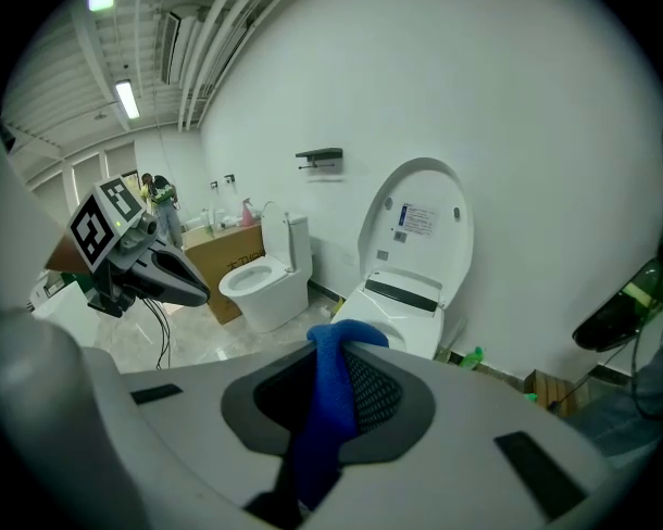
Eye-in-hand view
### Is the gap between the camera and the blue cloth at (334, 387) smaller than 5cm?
No

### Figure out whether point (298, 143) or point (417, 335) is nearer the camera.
Point (417, 335) sits closer.

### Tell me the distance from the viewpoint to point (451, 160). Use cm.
Point (451, 160) sits about 47.7cm away.

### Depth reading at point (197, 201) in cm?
Close to 320.8cm.

